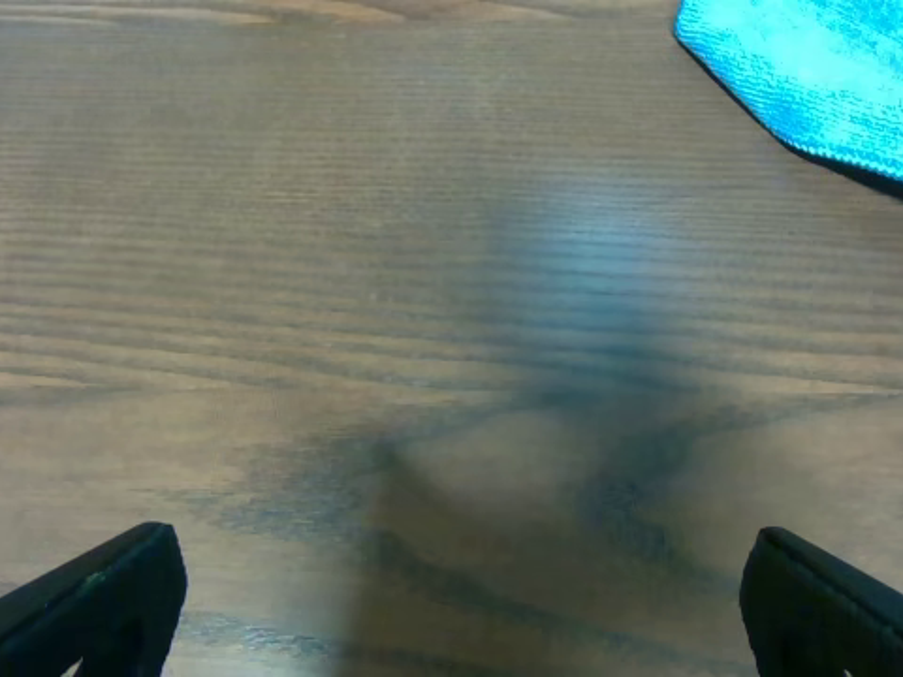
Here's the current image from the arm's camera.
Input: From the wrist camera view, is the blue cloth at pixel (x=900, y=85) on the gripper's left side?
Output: No
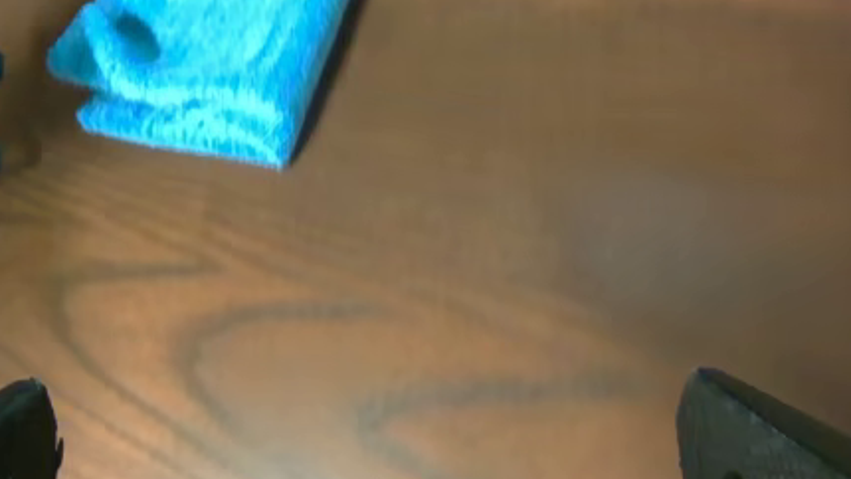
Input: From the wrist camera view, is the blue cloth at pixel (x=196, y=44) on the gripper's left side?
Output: Yes
